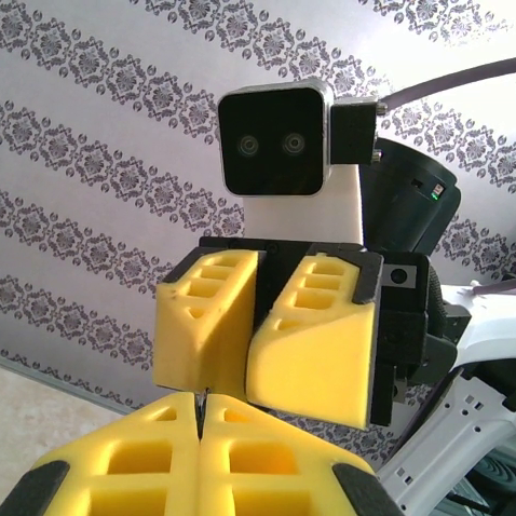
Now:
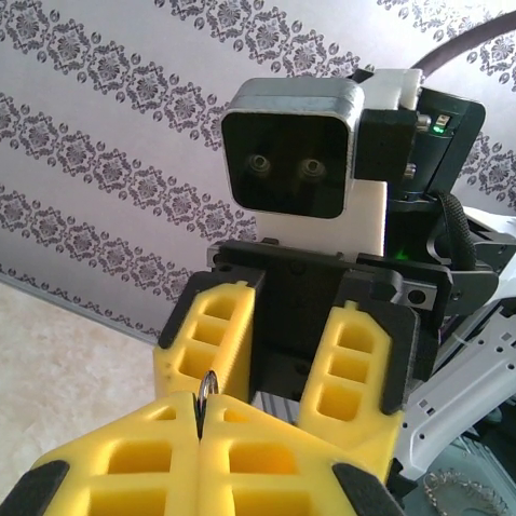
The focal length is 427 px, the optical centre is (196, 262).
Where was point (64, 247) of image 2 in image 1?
[54, 327]
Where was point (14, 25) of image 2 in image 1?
[10, 131]
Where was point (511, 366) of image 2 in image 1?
[477, 428]
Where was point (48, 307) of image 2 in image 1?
[37, 386]
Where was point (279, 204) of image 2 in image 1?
moved
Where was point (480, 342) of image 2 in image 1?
[447, 406]
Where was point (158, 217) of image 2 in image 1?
[143, 295]
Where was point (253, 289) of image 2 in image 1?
moved
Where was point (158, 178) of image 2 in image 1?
[142, 259]
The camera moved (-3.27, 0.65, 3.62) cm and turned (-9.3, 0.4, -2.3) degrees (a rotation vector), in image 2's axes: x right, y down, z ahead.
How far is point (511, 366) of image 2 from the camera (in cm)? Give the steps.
Match in image 1: (477, 428)
Lens distortion: small
Corrected for the turn = (477, 428) rotated by (9.3, -0.4, 2.3) degrees = (454, 362)
Parallax in x = 454 - 511 = -57 px
Pixels from centre = 454 - 196 = 258 px
Depth = (focal length × move right - pixels from centre × move ahead) / parallax = (427 × (-3.27) - 258 × 3.62) / (-57) = (-1396.29 - 933.96) / (-57) = -2330.25 / (-57) = 40.9 cm
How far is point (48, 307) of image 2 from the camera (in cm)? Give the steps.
Match in image 1: (37, 386)
Lens distortion: small
Corrected for the turn = (37, 386) rotated by (9.3, -0.4, 2.3) degrees = (35, 308)
Parallax in x = 35 - 48 = -13 px
Pixels from centre = 35 - 196 = -161 px
Depth = (focal length × move right - pixels from centre × move ahead) / parallax = (427 × (-3.27) - (-161) × 3.62) / (-13) = (-1396.29 - (-582.82)) / (-13) = -813.47 / (-13) = 62.6 cm
